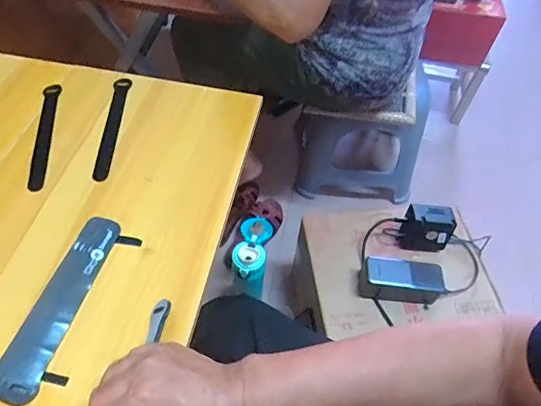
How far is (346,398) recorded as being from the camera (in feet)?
1.204

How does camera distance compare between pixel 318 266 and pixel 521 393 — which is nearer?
pixel 521 393

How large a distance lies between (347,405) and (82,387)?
23.7cm

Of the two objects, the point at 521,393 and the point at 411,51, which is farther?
the point at 411,51

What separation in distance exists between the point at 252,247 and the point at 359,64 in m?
0.387

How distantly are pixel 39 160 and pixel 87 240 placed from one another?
0.153 meters

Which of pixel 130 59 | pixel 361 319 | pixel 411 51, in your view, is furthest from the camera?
pixel 130 59

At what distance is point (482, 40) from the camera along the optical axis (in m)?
1.173

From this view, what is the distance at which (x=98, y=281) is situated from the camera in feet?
1.558

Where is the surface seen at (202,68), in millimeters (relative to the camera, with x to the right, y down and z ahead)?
(-147, -291, 978)

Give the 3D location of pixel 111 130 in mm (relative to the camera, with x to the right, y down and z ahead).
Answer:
(-217, -99, 614)

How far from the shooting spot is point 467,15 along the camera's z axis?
1176 millimetres

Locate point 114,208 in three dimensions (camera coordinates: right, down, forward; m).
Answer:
(-0.184, 0.006, 0.529)

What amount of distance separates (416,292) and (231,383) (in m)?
0.493

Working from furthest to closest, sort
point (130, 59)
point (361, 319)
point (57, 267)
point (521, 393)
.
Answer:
point (130, 59), point (361, 319), point (57, 267), point (521, 393)

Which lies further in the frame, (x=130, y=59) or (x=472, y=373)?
(x=130, y=59)

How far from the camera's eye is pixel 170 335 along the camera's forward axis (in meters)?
0.458

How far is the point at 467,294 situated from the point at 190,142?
54.4 centimetres

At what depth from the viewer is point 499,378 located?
36.0 cm

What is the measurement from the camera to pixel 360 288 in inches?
31.01

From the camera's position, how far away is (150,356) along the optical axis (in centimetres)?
37.0

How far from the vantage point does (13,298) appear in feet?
1.470

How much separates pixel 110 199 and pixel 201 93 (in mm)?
223
